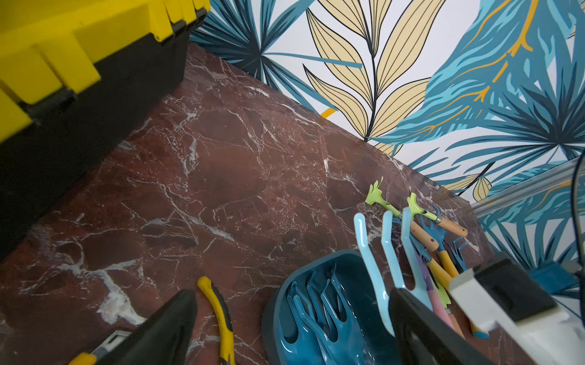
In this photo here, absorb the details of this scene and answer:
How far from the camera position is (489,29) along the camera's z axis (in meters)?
0.39

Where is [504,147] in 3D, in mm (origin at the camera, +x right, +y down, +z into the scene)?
(601, -90, 580)

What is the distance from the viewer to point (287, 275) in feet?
0.92

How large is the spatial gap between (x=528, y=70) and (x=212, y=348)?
734 millimetres

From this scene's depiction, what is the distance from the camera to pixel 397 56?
1.429ft

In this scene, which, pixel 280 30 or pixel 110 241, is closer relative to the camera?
pixel 110 241

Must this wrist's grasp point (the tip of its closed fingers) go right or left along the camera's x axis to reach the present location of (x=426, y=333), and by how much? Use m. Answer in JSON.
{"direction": "right", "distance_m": 0.045}

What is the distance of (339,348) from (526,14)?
611 millimetres

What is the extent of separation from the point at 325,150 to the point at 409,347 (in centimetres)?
41.8

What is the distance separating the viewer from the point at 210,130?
0.34 metres

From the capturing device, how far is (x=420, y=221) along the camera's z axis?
1.649 ft

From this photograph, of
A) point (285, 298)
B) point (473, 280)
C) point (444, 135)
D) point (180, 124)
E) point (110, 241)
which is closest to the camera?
point (473, 280)

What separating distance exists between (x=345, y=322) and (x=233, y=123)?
340 mm

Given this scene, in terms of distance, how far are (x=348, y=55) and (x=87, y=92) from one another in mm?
441

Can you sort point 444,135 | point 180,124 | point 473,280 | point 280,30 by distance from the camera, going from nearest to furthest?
point 473,280, point 180,124, point 280,30, point 444,135

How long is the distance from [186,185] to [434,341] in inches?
11.22

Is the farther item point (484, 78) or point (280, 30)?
point (484, 78)

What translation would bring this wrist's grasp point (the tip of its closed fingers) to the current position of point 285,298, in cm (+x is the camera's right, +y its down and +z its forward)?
(-0.9, 8.8, 16.3)

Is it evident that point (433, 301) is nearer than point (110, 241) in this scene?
No

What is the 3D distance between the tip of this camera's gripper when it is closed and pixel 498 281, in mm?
147

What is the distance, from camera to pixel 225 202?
291 millimetres

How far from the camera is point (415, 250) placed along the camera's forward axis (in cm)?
40.6

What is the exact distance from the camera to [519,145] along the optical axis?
571 mm

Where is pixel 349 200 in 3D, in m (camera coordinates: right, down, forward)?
(0.119, 0.036, 0.427)

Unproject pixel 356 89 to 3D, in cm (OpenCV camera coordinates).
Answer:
(15.4, -20.7, 49.0)

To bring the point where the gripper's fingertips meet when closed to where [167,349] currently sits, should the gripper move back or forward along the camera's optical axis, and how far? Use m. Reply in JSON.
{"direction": "back", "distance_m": 0.017}

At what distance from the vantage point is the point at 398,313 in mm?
86
